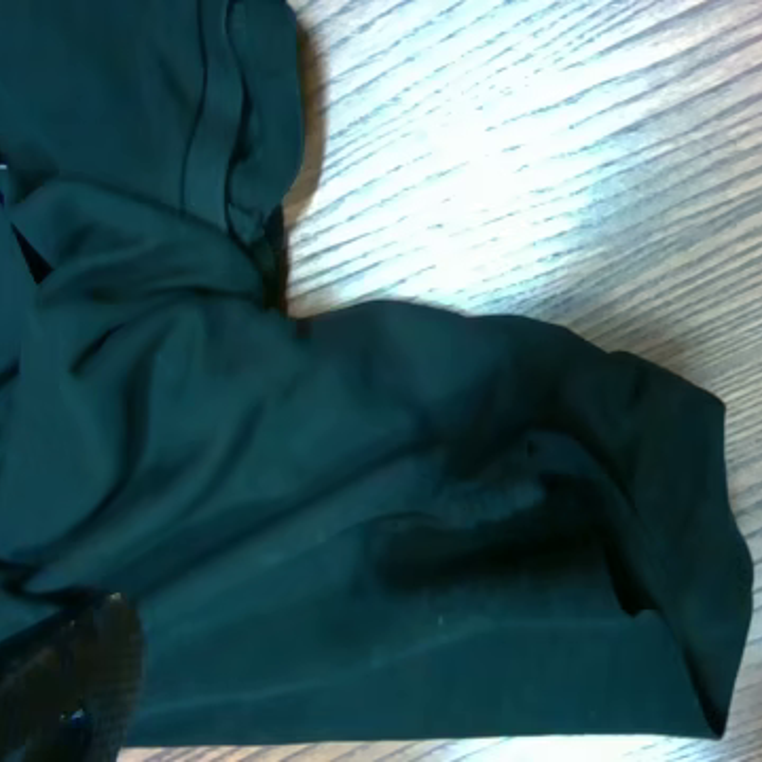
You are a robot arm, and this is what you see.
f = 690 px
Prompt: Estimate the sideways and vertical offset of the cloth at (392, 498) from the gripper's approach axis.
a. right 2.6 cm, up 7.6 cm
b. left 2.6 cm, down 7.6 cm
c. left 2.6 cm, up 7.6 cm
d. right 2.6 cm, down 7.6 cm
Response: b. left 2.6 cm, down 7.6 cm

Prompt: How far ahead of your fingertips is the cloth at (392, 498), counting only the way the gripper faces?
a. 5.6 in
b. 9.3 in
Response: a. 5.6 in

